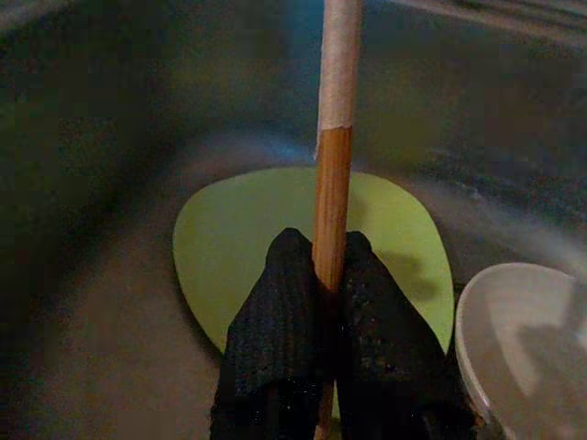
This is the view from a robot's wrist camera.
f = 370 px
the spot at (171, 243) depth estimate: 11 inches
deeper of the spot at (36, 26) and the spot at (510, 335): The spot at (510, 335)
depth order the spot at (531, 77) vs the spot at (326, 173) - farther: The spot at (531, 77)
